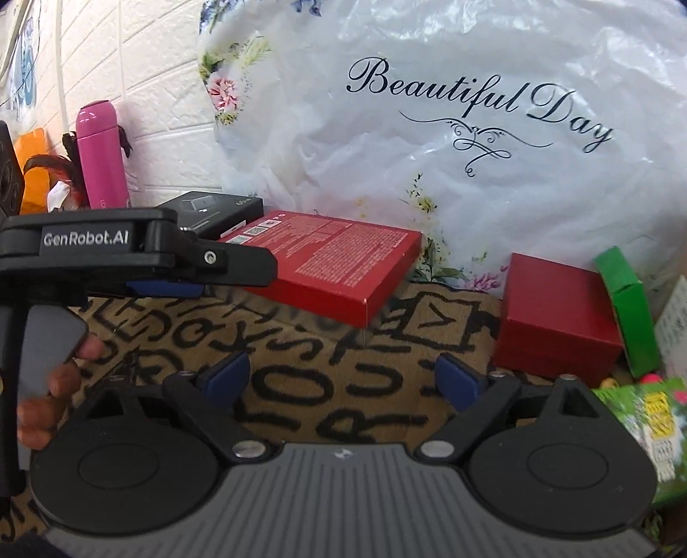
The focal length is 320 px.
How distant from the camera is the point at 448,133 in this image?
7.27 inches

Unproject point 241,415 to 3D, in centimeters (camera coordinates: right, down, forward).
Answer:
(-5.1, 6.6, 14.3)

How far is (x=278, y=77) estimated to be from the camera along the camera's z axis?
21.5 centimetres

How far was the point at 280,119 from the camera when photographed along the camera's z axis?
0.785 ft

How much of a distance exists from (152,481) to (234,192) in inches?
12.44

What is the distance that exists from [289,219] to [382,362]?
0.489ft

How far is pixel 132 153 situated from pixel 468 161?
1.503 feet

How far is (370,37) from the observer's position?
0.541 ft

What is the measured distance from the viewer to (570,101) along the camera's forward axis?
13.1 centimetres

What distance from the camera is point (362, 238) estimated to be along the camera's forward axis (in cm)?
22.5

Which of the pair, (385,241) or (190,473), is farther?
(385,241)

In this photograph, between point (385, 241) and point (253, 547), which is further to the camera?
point (385, 241)

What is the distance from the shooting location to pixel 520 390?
0.261 ft

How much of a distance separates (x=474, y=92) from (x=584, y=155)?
0.079 m

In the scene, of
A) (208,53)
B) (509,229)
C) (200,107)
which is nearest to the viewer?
(509,229)

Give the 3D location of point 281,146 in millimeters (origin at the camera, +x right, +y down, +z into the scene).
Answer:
(-56, -116, 256)

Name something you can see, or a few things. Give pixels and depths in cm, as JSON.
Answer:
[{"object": "flat red box", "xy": [338, 262], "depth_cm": 19.6}, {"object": "counter", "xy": [300, 386], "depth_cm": 15.8}, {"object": "big white plastic bag", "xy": [451, 142], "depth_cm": 18.7}, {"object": "pink bottle", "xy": [100, 155], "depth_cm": 31.3}]

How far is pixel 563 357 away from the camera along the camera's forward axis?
0.443ft
